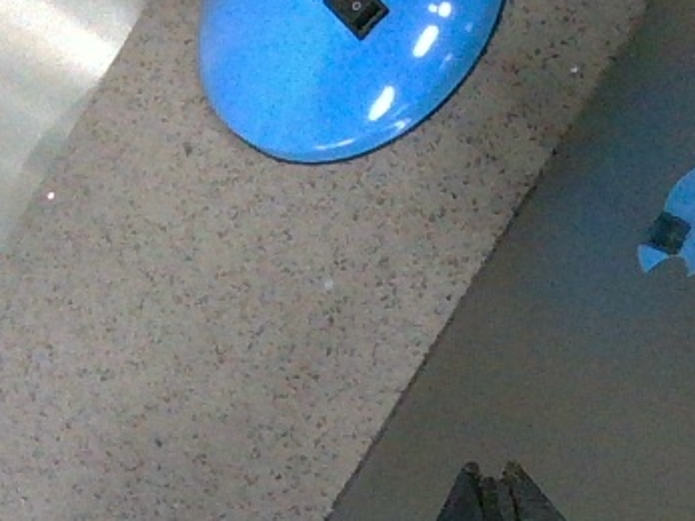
the spot at (589, 187) distance from lens ... 0.26 meters
the spot at (223, 275) depth from viewpoint ... 0.33 meters
depth reading for the spot at (575, 411) ... 0.24 meters
line length the spot at (289, 429) to the spot at (575, 411) ... 0.11 meters
viewer distance to the spot at (289, 429) ... 0.29 meters
